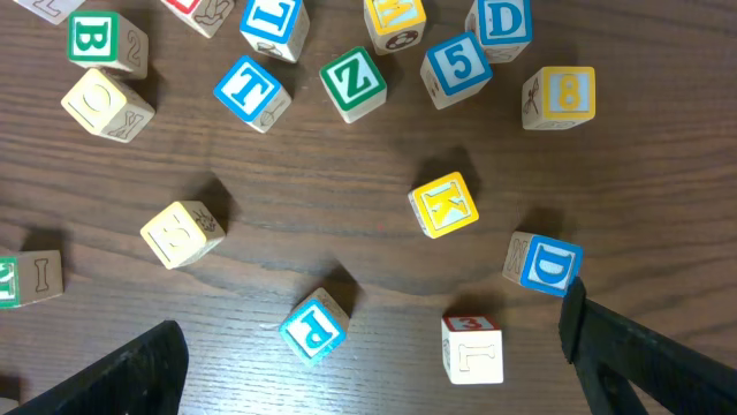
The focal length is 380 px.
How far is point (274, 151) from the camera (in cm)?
24.7
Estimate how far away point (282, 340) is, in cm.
24.6
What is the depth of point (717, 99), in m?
0.242
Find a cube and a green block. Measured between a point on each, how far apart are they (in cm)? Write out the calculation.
Cube: at (456, 74), depth ≈ 21.4 cm
Green block: at (93, 24), depth ≈ 21.9 cm
Difference in the image plane ≈ 21.5 cm
Depth difference = 21.9 − 21.4 = 0.5 cm
Distance = √(difference in the image plane² + depth difference²) = √(21.5² + 0.5²) = 21.5 cm
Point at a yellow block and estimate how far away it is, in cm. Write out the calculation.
Position in the image: (441, 201)
Edge pixels: (417, 217), (469, 194)
Size in pixels = √((469 − 417)² + (217 − 194)²) = 57 px
Physical size ≈ 3.3 cm
Distance = focal length × physical size ÷ size in pixels = 380 × 3.3 ÷ 57 = 22.0 cm
